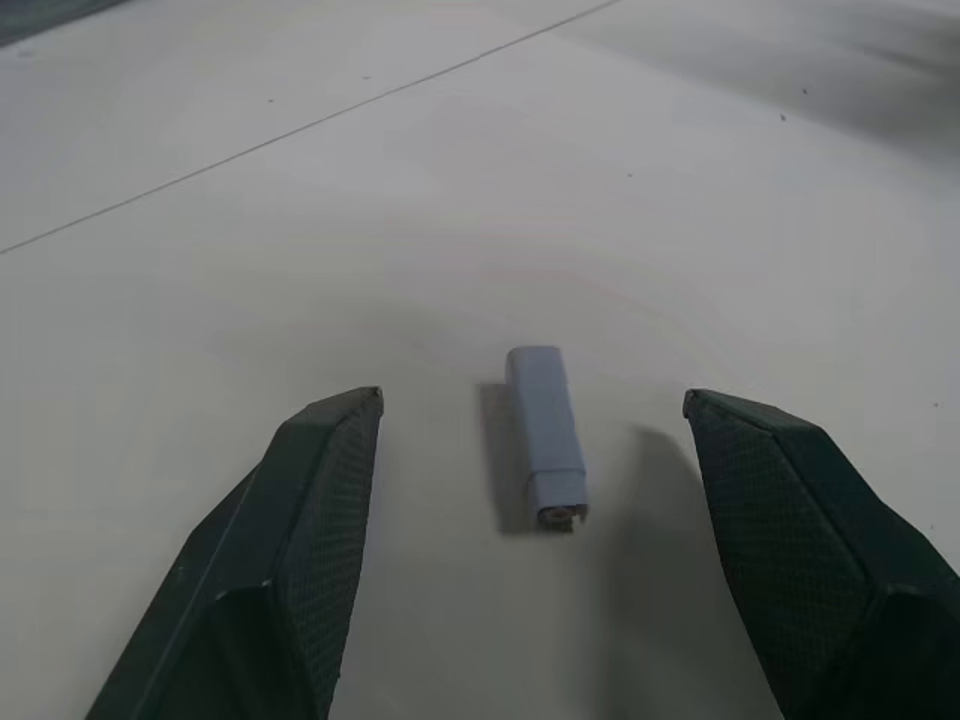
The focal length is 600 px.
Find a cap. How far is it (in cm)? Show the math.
Position in the image: (548, 432)
Opposite edges: (531, 347), (567, 531)
Size in pixels = sqrt((567 - 531)**2 + (531 - 347)**2) = 187 px
Physical size ~ 3.3 cm
Depth = focal length * physical size / size in pixels = 600 * 3.3 / 187 = 10.6 cm
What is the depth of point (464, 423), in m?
0.112
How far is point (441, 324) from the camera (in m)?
0.127
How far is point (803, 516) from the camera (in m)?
0.066
